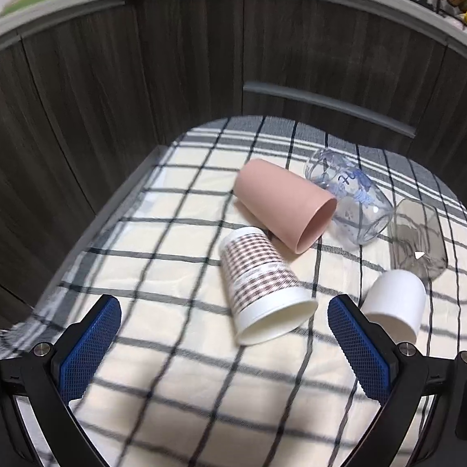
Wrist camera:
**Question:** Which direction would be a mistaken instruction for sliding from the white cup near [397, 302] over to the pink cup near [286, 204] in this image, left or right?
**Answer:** right

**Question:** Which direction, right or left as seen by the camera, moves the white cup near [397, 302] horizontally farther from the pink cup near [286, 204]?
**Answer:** right

